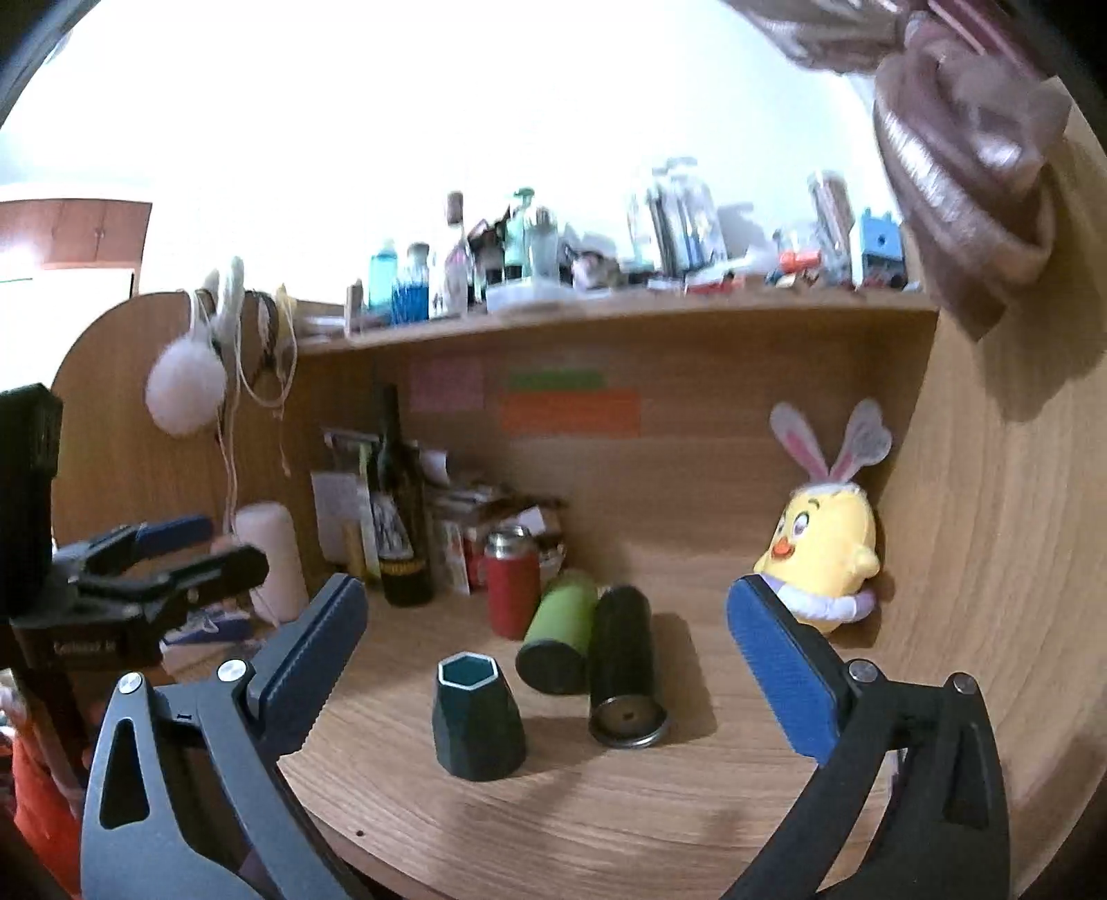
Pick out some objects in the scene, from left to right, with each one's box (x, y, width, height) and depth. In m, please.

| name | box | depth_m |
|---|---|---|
| blue liquid bottle | [368, 239, 31, 68] | 0.561 |
| dark wine bottle | [370, 383, 63, 223] | 0.516 |
| blue liquid bottle | [391, 243, 39, 83] | 0.466 |
| dark green faceted cup | [432, 652, 95, 130] | 0.254 |
| red thermos bottle | [485, 525, 56, 115] | 0.452 |
| orange sticky note | [500, 390, 141, 48] | 0.585 |
| green cylindrical container | [516, 571, 82, 124] | 0.360 |
| black cylindrical bottle | [589, 586, 79, 162] | 0.289 |
| yellow chick plush toy | [753, 400, 139, 233] | 0.366 |

